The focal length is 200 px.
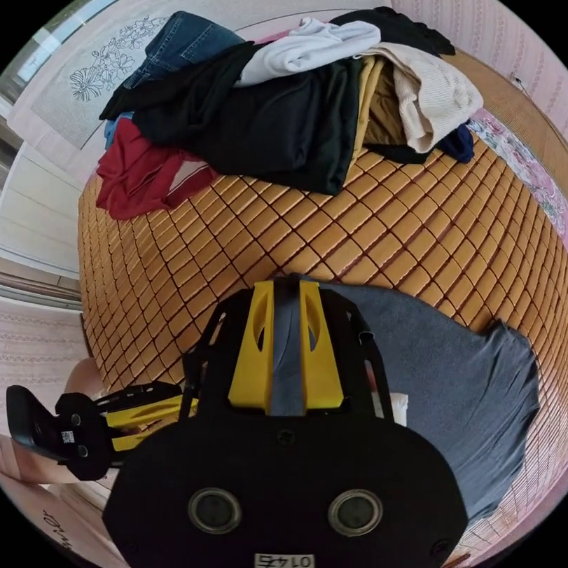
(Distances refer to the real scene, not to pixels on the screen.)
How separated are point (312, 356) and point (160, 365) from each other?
22.0cm

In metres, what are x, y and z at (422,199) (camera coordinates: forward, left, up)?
(0.173, -0.154, 0.093)

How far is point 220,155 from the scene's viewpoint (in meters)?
0.199

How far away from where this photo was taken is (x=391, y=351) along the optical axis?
0.509ft

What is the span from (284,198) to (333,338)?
0.566 feet

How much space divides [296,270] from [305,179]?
0.092 m

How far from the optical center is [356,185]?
0.189 metres

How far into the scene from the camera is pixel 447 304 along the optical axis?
15.2 centimetres

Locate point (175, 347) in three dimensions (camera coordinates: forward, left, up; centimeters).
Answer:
(20.0, 12.5, -7.3)

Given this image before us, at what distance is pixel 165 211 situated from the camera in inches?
9.73

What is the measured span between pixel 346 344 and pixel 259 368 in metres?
0.036

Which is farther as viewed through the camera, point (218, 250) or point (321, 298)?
point (218, 250)

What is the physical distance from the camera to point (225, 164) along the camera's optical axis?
8.16 inches

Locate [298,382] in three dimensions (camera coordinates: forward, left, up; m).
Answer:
(0.167, -0.013, -0.090)

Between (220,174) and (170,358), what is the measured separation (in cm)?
24.3

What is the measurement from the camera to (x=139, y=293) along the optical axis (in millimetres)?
229

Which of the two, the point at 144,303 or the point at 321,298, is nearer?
the point at 321,298

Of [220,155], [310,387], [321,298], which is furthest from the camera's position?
[220,155]

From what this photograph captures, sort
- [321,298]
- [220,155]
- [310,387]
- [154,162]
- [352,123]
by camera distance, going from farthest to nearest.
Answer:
1. [154,162]
2. [220,155]
3. [352,123]
4. [321,298]
5. [310,387]

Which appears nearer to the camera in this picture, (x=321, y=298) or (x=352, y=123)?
(x=321, y=298)

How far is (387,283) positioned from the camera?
168 mm

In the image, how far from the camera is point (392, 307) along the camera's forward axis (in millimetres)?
162

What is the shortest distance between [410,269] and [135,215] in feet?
1.283
